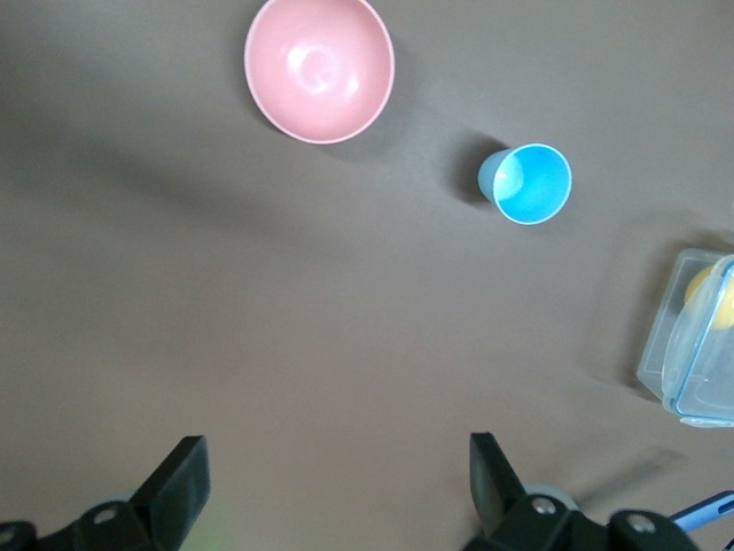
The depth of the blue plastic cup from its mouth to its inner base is 2.9 in.
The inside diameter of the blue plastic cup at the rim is 2.7 in.
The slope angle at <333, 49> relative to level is 16°.
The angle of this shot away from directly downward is 19°.
